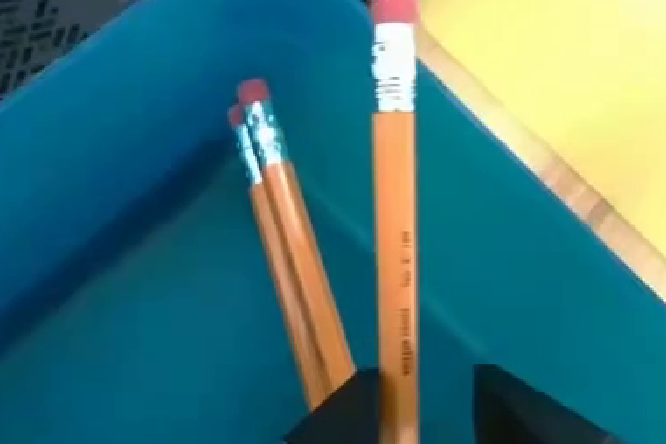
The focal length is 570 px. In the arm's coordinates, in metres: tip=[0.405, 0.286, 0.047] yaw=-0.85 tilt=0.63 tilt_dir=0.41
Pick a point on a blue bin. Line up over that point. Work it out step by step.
Blue bin: at (70, 322)
Spot straight below the gripper: (373, 404)
Gap right in the image ~ -0.078 m
Gap up in the image ~ 0.019 m
Image right, in the arm's axes = (cos(yaw), sin(yaw)) = (cos(-0.85), sin(-0.85)) = (0.660, -0.751)
Image up, in the arm's axes = (-sin(yaw), cos(yaw)) = (0.751, 0.660)
Move = gap right * image right + gap up * image up = -0.078 * (0.660, -0.751) + 0.019 * (0.751, 0.660) = (-0.037, 0.071) m
Target = tip + move = (0.405, 0.286) + (-0.037, 0.071) = (0.368, 0.357) m
Length of the move = sqrt((-0.037)**2 + 0.071**2) = 0.080 m
Lined up to begin with (within 0.02 m)? 0.080 >= 0.02, so no
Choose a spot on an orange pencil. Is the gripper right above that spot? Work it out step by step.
Orange pencil: at (394, 217)
Spot straight below the gripper: (373, 404)
Gap right in the image ~ -0.011 m (as if seen from straight overhead; perspective puts the point's pixel right of the landing spot)
Gap up in the image ~ 0.027 m
Image right, in the arm's axes = (cos(yaw), sin(yaw)) = (cos(-0.85), sin(-0.85)) = (0.660, -0.751)
Image up, in the arm's axes = (-sin(yaw), cos(yaw)) = (0.751, 0.660)
Move = gap right * image right + gap up * image up = -0.011 * (0.660, -0.751) + 0.027 * (0.751, 0.660) = (0.013, 0.026) m
Target = tip + move = (0.405, 0.286) + (0.013, 0.026) = (0.418, 0.312) m
Length of the move = sqrt(0.013**2 + 0.026**2) = 0.029 m
Lined up (within 0.02 m)? 0.029 >= 0.02, so no
